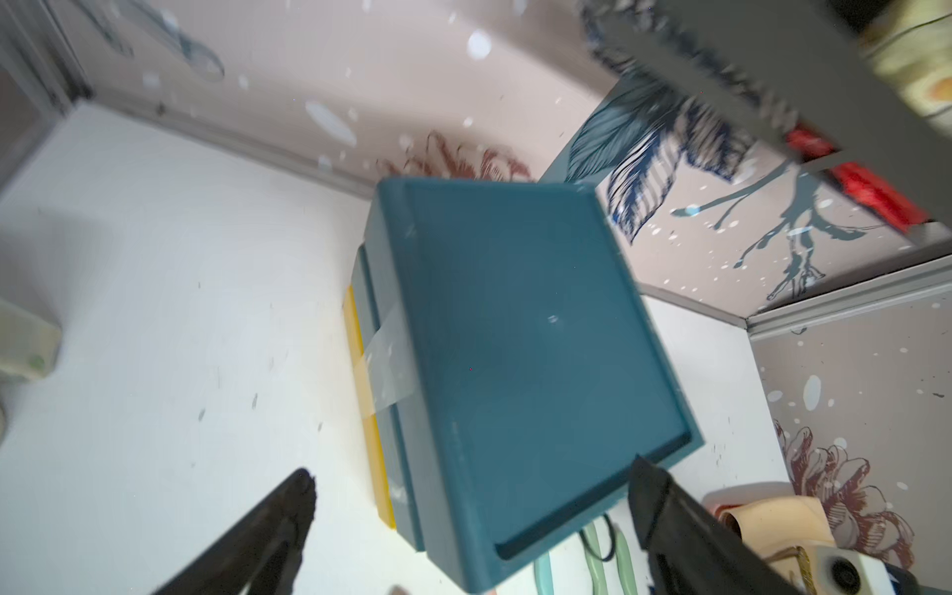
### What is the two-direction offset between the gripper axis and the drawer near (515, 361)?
2.4 cm right, 3.3 cm down.

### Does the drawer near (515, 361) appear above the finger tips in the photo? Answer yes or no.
Yes.

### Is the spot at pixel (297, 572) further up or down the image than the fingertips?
Down.

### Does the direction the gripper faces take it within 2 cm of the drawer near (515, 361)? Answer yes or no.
No.

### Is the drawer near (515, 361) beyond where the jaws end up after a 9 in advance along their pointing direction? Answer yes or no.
No.

